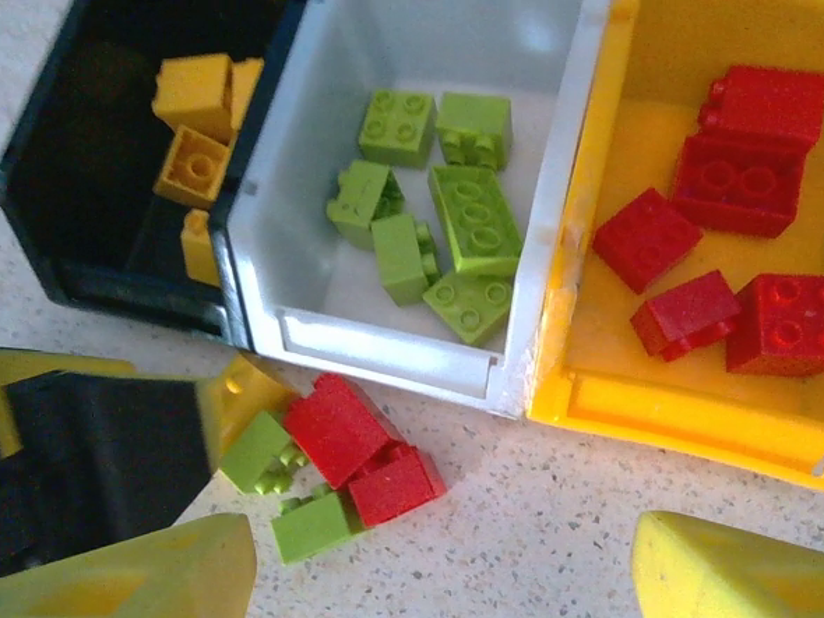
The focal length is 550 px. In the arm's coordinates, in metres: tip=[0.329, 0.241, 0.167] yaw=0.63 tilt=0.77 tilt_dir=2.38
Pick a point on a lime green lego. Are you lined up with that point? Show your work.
Lime green lego: pixel (476, 218)
Spot straight below the gripper: (503, 518)
Error right in the image ≈ -0.003 m
Error up in the image ≈ 0.131 m
Image right, in the arm's axes = (cos(yaw), sin(yaw)) = (cos(0.63), sin(0.63)) = (0.808, 0.589)
Image up, in the arm's axes = (-sin(yaw), cos(yaw)) = (-0.589, 0.808)
Move = error right × image right + error up × image up = -0.003 × (0.808, 0.589) + 0.131 × (-0.589, 0.808) = (-0.080, 0.104) m
New position = tip + move = (0.329, 0.241) + (-0.080, 0.104) = (0.249, 0.345) m
Distance to move = √((-0.080)² + 0.104²) = 0.131 m
Lined up (within 0.02 m)? 0.131 ≥ 0.02, so no
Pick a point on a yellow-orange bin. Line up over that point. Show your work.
Yellow-orange bin: pixel (802, 431)
Spot straight below the gripper: (503, 518)
Error right in the image ≈ 0.106 m
Error up in the image ≈ 0.029 m
Image right, in the arm's axes = (cos(yaw), sin(yaw)) = (cos(0.63), sin(0.63)) = (0.808, 0.589)
Image up, in the arm's axes = (-sin(yaw), cos(yaw)) = (-0.589, 0.808)
Move = error right × image right + error up × image up = 0.106 × (0.808, 0.589) + 0.029 × (-0.589, 0.808) = (0.069, 0.086) m
New position = tip + move = (0.329, 0.241) + (0.069, 0.086) = (0.398, 0.327) m
Distance to move = √(0.069² + 0.086²) = 0.110 m
Lined up before the move (within 0.02 m)? 0.110 ≥ 0.02, so no
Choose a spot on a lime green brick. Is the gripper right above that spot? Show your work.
Lime green brick: pixel (370, 194)
Spot straight below the gripper: (503, 518)
Error right in the image ≈ -0.050 m
Error up in the image ≈ 0.142 m
Image right, in the arm's axes = (cos(yaw), sin(yaw)) = (cos(0.63), sin(0.63)) = (0.808, 0.589)
Image up, in the arm's axes = (-sin(yaw), cos(yaw)) = (-0.589, 0.808)
Move = error right × image right + error up × image up = -0.050 × (0.808, 0.589) + 0.142 × (-0.589, 0.808) = (-0.124, 0.085) m
New position = tip + move = (0.329, 0.241) + (-0.124, 0.085) = (0.205, 0.326) m
Distance to move = √((-0.124)² + 0.085²) = 0.150 m
Lined up (within 0.02 m)? 0.150 ≥ 0.02, so no
